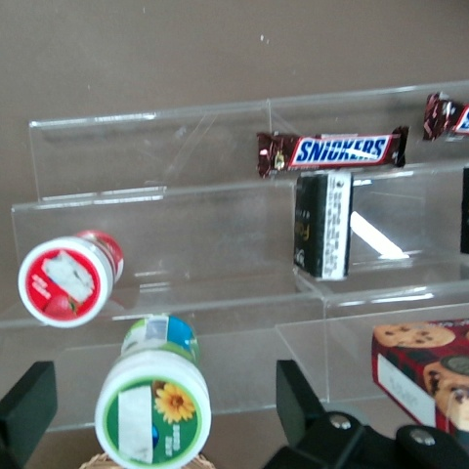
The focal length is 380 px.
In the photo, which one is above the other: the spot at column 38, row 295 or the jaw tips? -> The spot at column 38, row 295.
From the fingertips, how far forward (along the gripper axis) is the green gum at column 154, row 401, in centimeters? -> 1.5 cm.
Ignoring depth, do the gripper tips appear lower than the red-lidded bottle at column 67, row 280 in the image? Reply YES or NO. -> YES.
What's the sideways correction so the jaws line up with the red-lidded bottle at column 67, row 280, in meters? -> 0.065 m left.
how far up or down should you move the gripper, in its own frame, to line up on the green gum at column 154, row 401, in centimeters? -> 2.6 cm down.
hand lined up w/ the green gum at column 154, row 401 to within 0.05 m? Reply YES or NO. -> YES.
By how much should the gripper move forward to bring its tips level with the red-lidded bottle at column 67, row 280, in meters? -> 0.075 m.
